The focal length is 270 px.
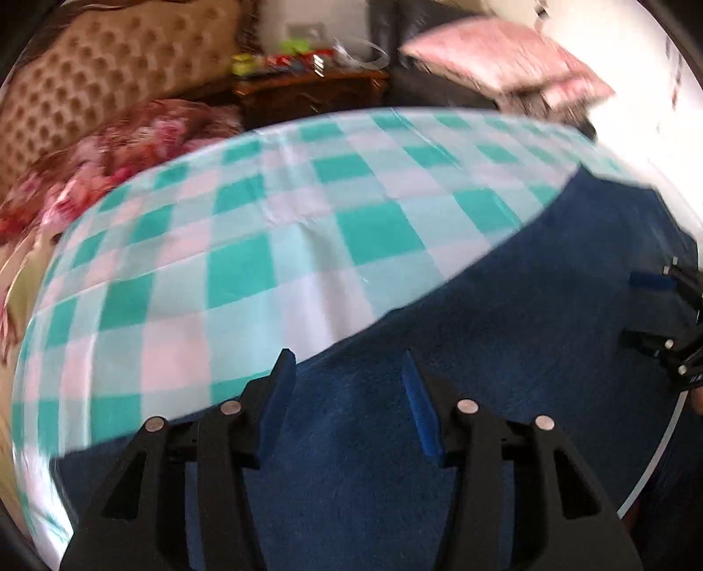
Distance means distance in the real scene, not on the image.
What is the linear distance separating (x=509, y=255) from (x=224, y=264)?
9.02 inches

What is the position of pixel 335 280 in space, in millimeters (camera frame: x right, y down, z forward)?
(-10, -7, 193)

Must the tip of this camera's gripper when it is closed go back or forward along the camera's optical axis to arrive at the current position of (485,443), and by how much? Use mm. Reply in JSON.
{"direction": "back", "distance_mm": 75}

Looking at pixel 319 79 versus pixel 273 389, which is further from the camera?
pixel 319 79

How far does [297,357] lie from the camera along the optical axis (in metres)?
0.16

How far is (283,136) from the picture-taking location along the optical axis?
1.125 ft

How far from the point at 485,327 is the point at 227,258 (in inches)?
8.00

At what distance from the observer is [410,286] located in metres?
0.19

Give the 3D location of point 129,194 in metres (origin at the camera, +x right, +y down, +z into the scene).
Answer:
(-0.338, -0.147, 0.294)

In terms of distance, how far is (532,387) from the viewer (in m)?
0.13

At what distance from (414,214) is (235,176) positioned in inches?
8.48

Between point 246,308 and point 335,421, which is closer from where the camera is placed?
point 335,421

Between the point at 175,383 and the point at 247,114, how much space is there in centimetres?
91.8

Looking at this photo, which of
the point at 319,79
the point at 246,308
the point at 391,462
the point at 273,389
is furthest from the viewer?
the point at 319,79

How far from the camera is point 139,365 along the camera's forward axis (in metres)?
0.15

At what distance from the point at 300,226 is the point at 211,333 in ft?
0.38

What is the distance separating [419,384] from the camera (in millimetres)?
89

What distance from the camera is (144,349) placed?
0.16 m

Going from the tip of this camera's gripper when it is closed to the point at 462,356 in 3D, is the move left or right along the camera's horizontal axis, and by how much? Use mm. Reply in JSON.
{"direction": "right", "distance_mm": 66}

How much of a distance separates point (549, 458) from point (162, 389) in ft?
0.69

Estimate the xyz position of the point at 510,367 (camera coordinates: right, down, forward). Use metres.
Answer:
(0.098, 0.047, 0.140)

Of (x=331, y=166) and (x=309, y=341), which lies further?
(x=331, y=166)

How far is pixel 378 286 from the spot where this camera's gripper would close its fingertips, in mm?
72

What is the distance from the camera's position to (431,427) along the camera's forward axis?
0.07 meters

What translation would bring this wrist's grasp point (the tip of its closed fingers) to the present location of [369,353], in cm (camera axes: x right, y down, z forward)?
(1.0, -0.3, 0.4)

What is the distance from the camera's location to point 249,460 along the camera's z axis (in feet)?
0.19

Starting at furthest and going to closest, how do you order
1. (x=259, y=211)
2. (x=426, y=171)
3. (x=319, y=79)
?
(x=319, y=79) → (x=426, y=171) → (x=259, y=211)
